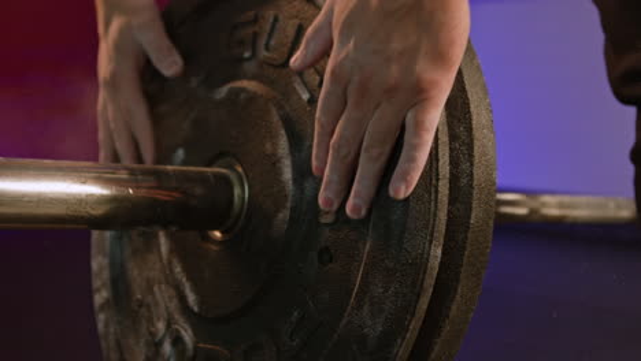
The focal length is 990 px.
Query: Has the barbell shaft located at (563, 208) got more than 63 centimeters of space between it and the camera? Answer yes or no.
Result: Yes
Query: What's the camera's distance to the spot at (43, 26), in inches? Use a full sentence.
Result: The estimated depth of the spot at (43, 26) from the camera is 51.0 inches.
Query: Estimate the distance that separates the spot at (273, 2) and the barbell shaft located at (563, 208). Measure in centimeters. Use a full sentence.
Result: Between the spot at (273, 2) and the barbell shaft located at (563, 208), the distance is 56.5 centimeters.
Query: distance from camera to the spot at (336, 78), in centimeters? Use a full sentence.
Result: Measured from the camera, the spot at (336, 78) is 77.4 centimeters away.
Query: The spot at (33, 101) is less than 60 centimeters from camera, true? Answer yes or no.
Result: No
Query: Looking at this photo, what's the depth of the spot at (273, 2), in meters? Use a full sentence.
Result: Along the camera's viewing axis, the spot at (273, 2) is 0.883 meters out.
